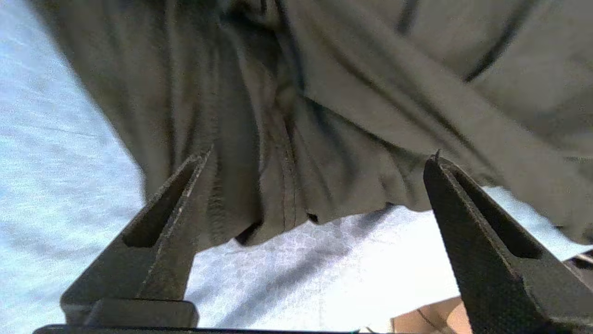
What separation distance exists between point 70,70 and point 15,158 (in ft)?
0.129

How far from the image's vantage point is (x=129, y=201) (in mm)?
134

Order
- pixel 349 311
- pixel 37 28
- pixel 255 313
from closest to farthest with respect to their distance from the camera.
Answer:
1. pixel 37 28
2. pixel 255 313
3. pixel 349 311

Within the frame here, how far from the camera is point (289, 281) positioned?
0.187 meters

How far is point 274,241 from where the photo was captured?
174mm

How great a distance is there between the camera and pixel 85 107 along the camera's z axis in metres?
0.114

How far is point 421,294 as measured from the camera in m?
0.271

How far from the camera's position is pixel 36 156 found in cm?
11.4

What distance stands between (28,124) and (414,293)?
28.5 centimetres

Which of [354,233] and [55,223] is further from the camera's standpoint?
[354,233]

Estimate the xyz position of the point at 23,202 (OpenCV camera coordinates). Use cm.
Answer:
(-10.8, 1.2, 11.7)

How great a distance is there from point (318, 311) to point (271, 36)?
18.4cm

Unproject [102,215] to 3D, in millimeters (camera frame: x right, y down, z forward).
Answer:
(-86, 20, 132)

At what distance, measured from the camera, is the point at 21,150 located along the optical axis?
0.111m

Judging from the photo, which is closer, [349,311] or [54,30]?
[54,30]

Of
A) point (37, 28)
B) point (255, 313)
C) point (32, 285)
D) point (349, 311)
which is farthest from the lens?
point (349, 311)

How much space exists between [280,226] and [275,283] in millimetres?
49

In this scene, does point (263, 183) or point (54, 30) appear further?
point (263, 183)

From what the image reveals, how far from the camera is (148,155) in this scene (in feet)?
0.414

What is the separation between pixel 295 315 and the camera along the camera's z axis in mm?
206

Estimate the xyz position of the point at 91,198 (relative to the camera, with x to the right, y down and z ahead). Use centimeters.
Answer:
(-8.8, 1.1, 12.8)

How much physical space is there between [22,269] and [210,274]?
0.260 feet
